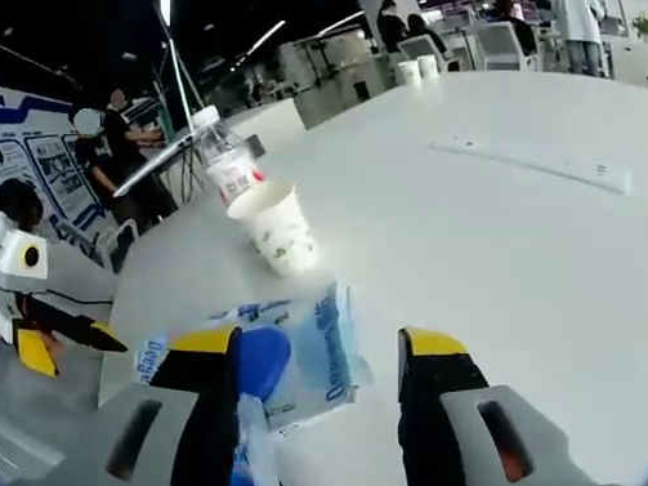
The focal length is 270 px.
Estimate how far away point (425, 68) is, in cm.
80.5
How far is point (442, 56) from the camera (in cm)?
219.6
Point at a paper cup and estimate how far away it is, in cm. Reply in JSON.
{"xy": [276, 224], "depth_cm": 22.5}
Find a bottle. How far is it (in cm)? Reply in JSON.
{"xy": [224, 154], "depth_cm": 27.7}
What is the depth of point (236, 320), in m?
0.231
